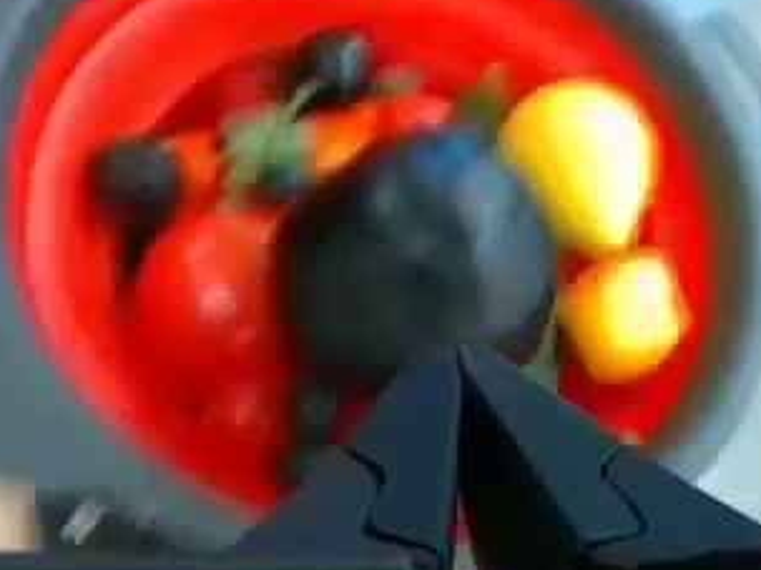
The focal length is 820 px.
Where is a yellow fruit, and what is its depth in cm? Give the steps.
Location: (573, 139)
Endpoints: (540, 88), (636, 228)
Apparent size = √((636 - 540)² + (228 - 88)²) = 170 px
Real size ≈ 4.9 cm
Depth = focal length × real size / apparent size = 820 × 4.9 / 170 = 23.6 cm
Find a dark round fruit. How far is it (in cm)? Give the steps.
Location: (337, 51)
Endpoints: (336, 31), (336, 104)
Apparent size = 104 - 31 = 73 px
Real size ≈ 2.2 cm
Depth = focal length × real size / apparent size = 820 × 2.2 / 73 = 24.7 cm
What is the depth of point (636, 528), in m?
0.06
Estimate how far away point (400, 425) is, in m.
0.08
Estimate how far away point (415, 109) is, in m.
0.24
